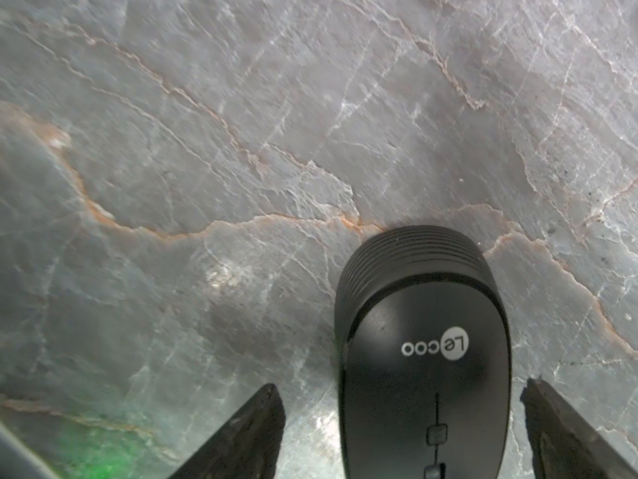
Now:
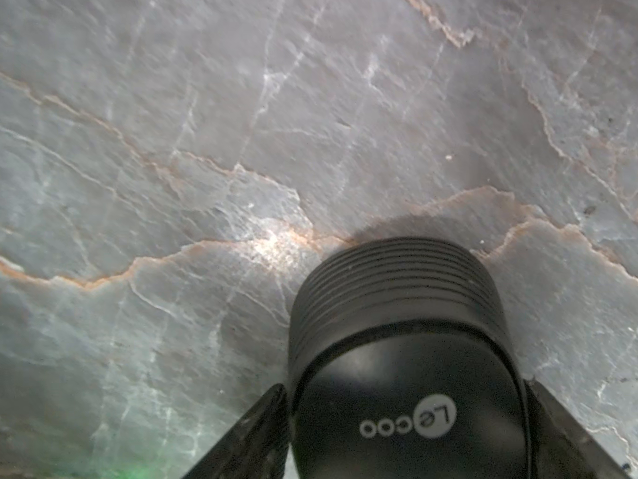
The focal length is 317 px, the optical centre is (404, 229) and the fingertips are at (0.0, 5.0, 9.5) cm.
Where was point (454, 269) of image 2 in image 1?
[468, 248]
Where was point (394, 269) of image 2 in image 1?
[429, 242]
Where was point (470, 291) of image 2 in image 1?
[477, 267]
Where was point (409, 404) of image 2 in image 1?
[438, 332]
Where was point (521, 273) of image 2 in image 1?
[504, 270]
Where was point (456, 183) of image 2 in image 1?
[465, 199]
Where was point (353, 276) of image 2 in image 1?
[399, 244]
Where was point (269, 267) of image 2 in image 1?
[321, 242]
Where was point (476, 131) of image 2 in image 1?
[480, 165]
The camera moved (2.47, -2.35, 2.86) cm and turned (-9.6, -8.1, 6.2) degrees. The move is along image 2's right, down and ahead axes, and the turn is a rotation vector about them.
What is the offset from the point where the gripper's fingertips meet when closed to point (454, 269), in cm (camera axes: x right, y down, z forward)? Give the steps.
Match in image 1: (468, 248)
Lens distortion: small
Corrected for the turn = (468, 248) rotated by (9.6, 8.1, -6.2) degrees = (516, 185)
Disparity in y = 185 - 269 = -84 px
Pixels from centre = 185 - 229 = -44 px
Depth = (focal length · move down - pixels from centre · move ahead) / disparity = (317 · (-2.35) - (-44) · 2.86) / (-84) = (-744.95 - (-125.84)) / (-84) = -619.11 / (-84) = 7.4 cm
Right of the camera = (x - centre x) · depth / focal length = (454 - 404) · 7.4 / 317 = 1.2 cm
Down from the camera = (y - centre y) · depth / focal length = (269 - 229) · 7.4 / 317 = 0.9 cm
From the fingertips = (right, down, depth) - fingertips = (1.2, 0.9, 7.4) - (0.0, 5.0, 9.5) = (1.2, -4.1, -2.1) cm
If I closed now, would that point be between the fingertips? no
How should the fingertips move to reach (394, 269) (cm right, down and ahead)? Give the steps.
Match in image 1: (429, 242)
Lens distortion: small
Corrected for the turn = (429, 242) rotated by (9.6, 8.1, -6.2) degrees = (474, 183)
Disparity in y = 183 - 269 = -86 px
Pixels from centre = 183 - 229 = -46 px
Depth = (focal length · move down - pixels from centre · move ahead) / disparity = (317 · (-2.35) - (-46) · 2.86) / (-86) = (-744.95 - (-131.56)) / (-86) = -613.39 / (-86) = 7.1 cm
Right of the camera = (x - centre x) · depth / focal length = (394 - 404) · 7.1 / 317 = -0.2 cm
Down from the camera = (y - centre y) · depth / focal length = (269 - 229) · 7.1 / 317 = 0.9 cm
From the fingertips = (right, down, depth) - fingertips = (-0.2, 0.9, 7.1) - (0.0, 5.0, 9.5) = (-0.2, -4.1, -2.4) cm
If I closed now, would that point be between the fingertips? no
